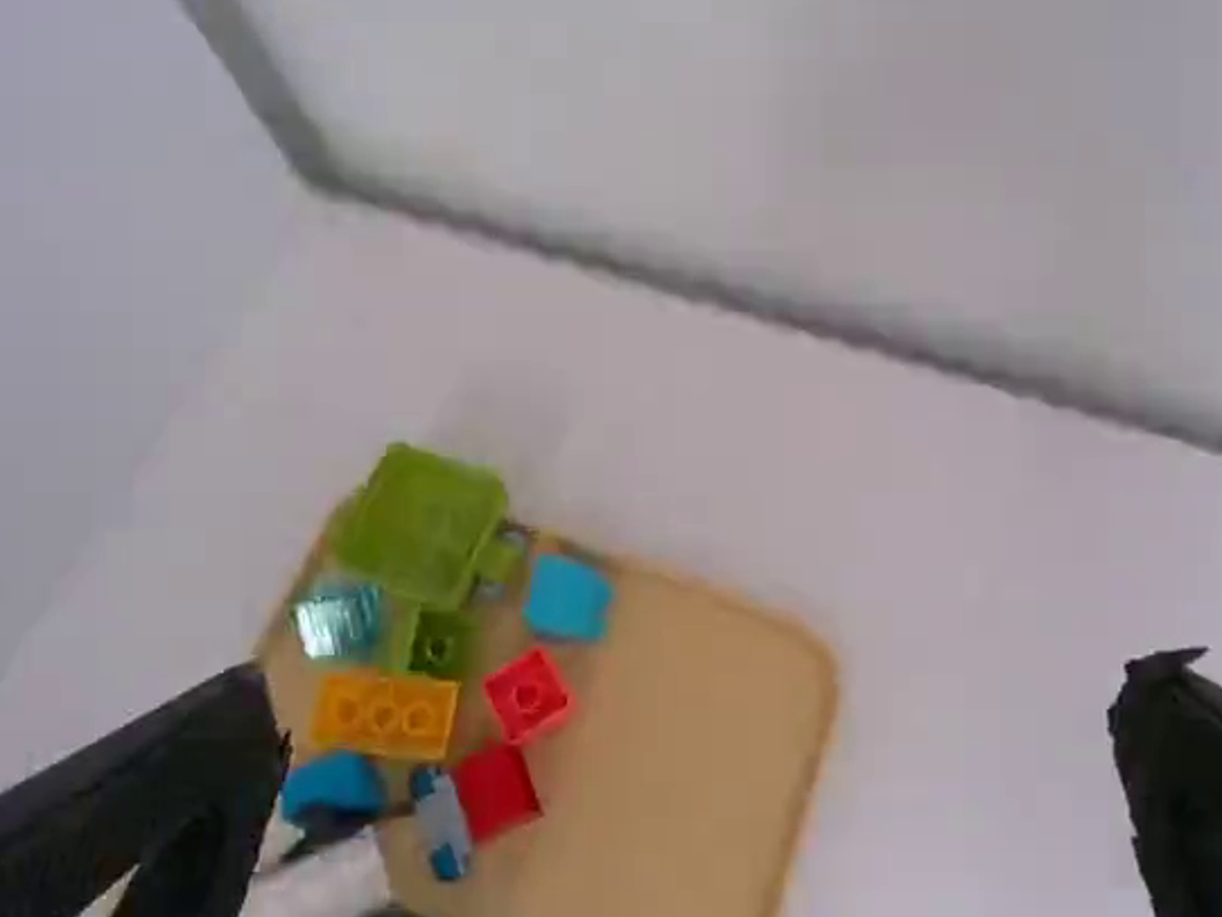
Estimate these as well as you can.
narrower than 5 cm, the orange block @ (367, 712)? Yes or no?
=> Yes
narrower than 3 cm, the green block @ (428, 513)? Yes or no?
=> No
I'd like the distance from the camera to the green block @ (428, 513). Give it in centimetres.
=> Around 42.0 cm
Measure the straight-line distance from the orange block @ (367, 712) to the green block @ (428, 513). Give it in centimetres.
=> Around 9.3 cm
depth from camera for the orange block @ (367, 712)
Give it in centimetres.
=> Around 39.8 cm
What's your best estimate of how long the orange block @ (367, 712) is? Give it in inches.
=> Around 2.5 in
